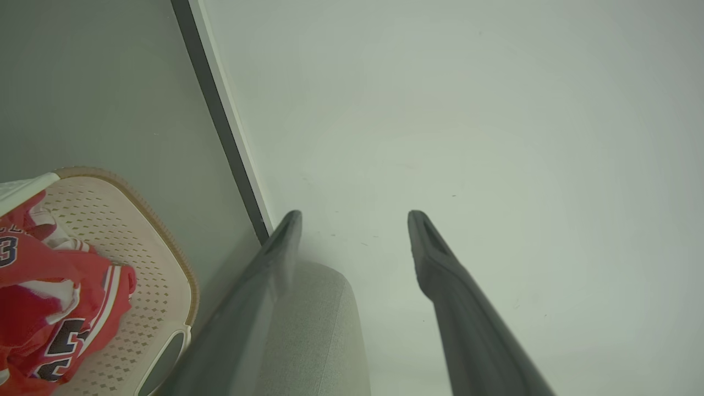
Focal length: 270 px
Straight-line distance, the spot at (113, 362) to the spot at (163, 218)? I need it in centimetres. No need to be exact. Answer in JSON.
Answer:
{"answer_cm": 25}
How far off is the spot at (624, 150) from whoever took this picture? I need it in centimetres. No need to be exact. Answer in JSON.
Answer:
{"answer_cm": 53}
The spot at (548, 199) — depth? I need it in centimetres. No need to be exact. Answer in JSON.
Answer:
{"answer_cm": 62}
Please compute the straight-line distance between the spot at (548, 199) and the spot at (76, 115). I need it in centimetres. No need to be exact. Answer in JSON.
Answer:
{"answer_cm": 91}
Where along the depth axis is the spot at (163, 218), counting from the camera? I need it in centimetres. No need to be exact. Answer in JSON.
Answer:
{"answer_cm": 53}
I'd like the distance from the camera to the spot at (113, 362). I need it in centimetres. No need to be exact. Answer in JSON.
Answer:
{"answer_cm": 36}
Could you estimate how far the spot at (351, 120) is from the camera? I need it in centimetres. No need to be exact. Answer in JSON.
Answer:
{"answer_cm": 60}
